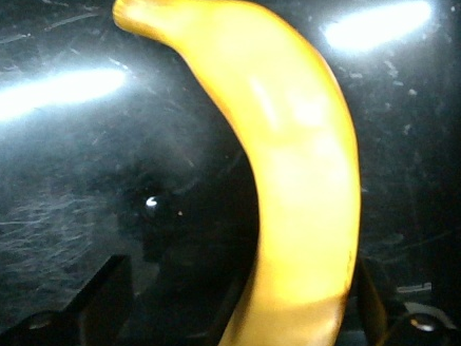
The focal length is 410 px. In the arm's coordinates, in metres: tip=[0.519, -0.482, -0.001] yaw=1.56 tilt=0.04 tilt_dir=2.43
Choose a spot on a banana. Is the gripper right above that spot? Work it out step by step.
Banana: pixel (293, 188)
Where the gripper would land: (244, 283)
Error right in the image: about 0.018 m
Error up in the image: about 0.046 m
Image right, in the arm's axes = (cos(yaw), sin(yaw)) = (cos(1.56), sin(1.56)) = (0.011, 1.000)
Image up, in the arm's axes = (-sin(yaw), cos(yaw)) = (-1.000, 0.011)
Move = error right * image right + error up * image up = 0.018 * (0.011, 1.000) + 0.046 * (-1.000, 0.011) = (-0.046, 0.019) m
Target = tip + move = (0.519, -0.482) + (-0.046, 0.019) = (0.473, -0.463) m
Distance to move = sqrt((-0.046)^2 + 0.019^2) = 0.050 m
Lined up (within 0.02 m)? 0.050 >= 0.02, so no
